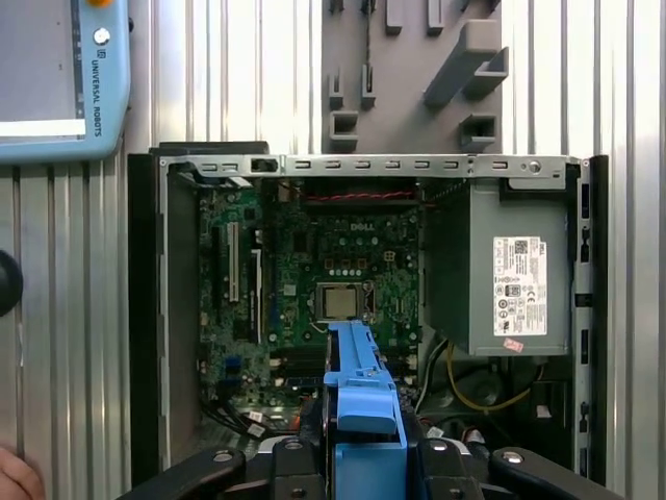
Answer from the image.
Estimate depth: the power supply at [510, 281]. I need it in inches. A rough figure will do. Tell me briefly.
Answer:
Around 13 in.
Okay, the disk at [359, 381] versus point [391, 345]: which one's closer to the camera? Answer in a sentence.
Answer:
The closer one is the disk at [359, 381].
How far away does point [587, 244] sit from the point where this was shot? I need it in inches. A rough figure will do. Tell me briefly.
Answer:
Roughly 12 in from the viewpoint.
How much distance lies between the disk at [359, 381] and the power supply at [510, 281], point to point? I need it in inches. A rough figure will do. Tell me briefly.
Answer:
Approximately 9 in.
